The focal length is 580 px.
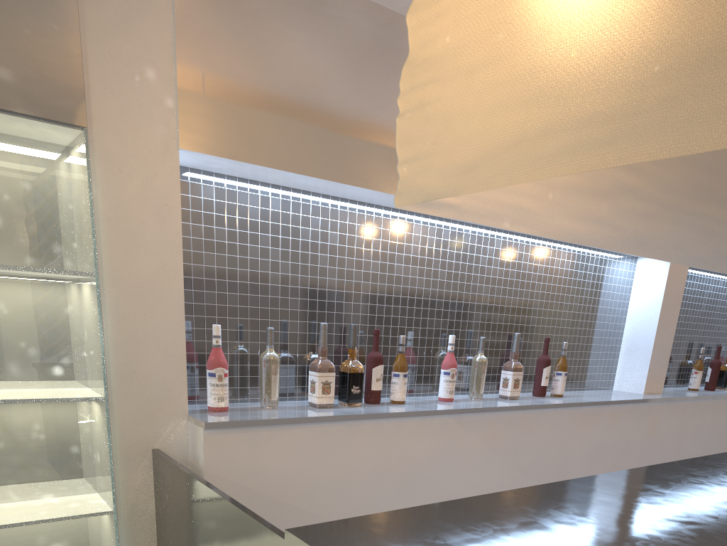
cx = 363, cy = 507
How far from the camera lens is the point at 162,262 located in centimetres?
108

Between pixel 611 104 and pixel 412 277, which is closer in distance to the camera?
pixel 611 104

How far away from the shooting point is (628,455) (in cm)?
206

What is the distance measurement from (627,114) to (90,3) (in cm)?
93

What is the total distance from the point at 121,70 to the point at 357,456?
2.68 feet

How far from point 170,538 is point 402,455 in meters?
0.59

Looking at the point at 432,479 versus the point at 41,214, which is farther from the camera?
the point at 432,479

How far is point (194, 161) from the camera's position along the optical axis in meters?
1.12

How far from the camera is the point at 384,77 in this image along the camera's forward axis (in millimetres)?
1220

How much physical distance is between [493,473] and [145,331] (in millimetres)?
991

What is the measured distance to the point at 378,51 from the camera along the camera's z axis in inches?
47.1

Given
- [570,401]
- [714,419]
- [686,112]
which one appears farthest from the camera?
[714,419]

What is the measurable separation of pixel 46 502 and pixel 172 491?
0.73 ft

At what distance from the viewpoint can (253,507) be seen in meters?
1.24

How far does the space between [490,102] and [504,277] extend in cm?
130

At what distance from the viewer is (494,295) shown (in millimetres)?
1752

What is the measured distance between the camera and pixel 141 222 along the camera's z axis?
1.04 metres

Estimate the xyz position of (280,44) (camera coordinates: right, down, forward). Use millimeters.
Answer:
(-154, -860, 1085)

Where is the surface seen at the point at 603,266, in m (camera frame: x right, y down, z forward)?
(0.83, -0.83, 2.01)

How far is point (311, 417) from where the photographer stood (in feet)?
4.10

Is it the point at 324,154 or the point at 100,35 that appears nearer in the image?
the point at 100,35

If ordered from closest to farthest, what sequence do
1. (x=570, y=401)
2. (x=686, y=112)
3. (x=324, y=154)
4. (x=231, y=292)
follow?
(x=686, y=112) < (x=324, y=154) < (x=231, y=292) < (x=570, y=401)

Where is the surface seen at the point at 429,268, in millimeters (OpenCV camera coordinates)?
(180, -650, 1586)
